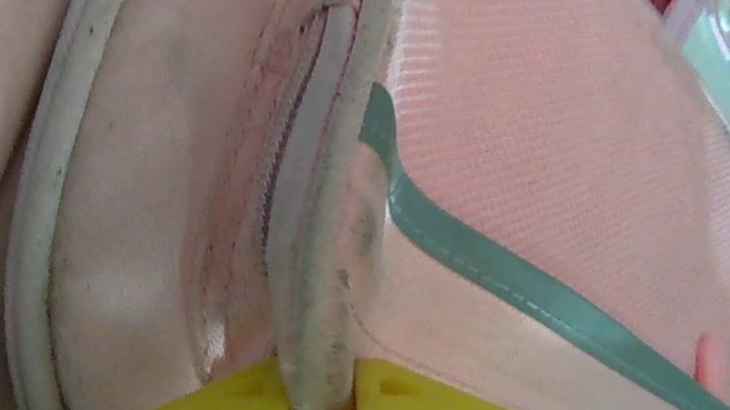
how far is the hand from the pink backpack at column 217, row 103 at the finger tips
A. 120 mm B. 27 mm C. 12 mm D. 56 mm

D. 56 mm

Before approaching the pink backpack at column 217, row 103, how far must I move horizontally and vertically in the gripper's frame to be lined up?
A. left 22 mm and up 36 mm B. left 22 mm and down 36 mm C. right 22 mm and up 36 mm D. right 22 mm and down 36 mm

A. left 22 mm and up 36 mm

